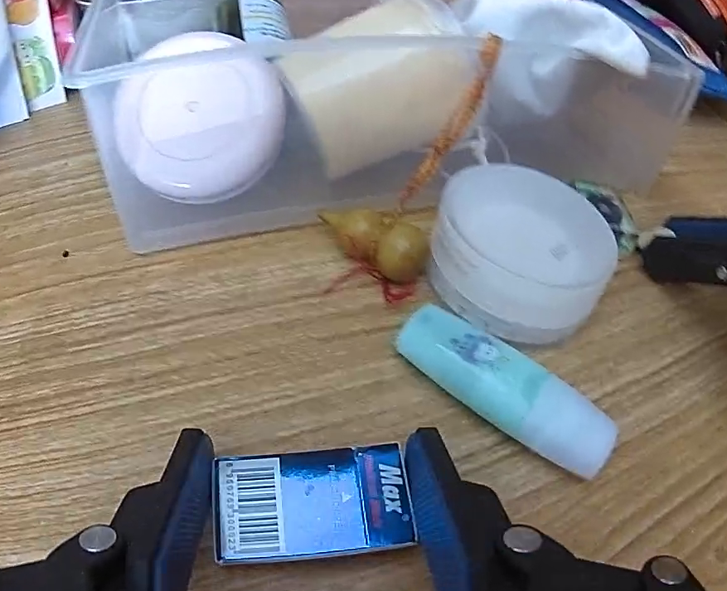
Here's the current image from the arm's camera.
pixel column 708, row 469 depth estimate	5.4 inches.
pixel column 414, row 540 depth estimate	4.3 inches.
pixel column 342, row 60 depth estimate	5.5 inches.
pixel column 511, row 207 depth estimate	6.5 inches.
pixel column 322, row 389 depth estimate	5.7 inches.
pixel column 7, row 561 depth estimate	3.7 inches.
